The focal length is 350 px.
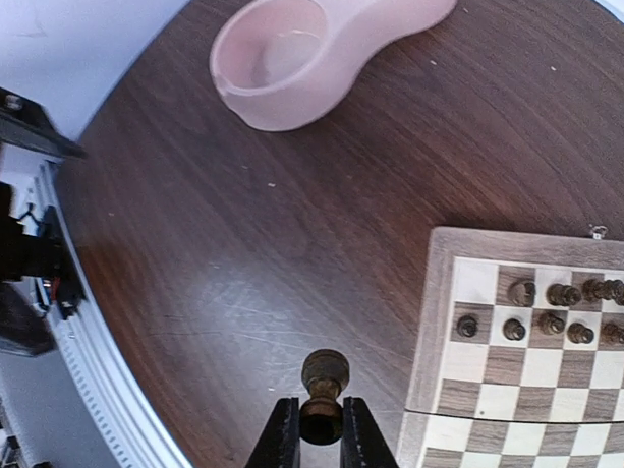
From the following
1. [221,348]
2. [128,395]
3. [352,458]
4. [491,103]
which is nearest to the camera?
[352,458]

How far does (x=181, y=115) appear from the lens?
39.5 centimetres

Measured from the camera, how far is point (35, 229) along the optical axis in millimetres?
486

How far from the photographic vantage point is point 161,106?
41.4cm

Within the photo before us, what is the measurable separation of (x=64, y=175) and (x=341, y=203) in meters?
0.490

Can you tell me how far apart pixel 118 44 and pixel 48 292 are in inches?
16.65

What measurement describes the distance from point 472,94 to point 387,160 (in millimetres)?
105

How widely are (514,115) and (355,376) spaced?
10.65 inches

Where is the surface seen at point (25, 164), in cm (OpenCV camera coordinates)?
(-55.4, -13.3, 50.1)

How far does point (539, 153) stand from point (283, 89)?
233mm

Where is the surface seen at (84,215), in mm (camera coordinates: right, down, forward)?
(-338, -27, 439)

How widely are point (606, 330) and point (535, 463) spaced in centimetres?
11.7

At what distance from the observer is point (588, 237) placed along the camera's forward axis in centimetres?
22.5

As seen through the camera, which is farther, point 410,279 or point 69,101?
point 69,101

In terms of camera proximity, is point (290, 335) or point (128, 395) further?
point (128, 395)

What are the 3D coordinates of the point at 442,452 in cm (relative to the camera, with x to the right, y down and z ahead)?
(10.0, 16.9, 21.8)

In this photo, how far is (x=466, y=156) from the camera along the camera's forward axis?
0.272 m

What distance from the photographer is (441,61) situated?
292 millimetres

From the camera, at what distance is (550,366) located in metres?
0.202

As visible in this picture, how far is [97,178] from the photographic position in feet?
1.449

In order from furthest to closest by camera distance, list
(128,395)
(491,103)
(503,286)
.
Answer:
(128,395) → (491,103) → (503,286)

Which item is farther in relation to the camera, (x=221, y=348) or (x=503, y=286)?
(x=221, y=348)

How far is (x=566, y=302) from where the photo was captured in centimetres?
18.0
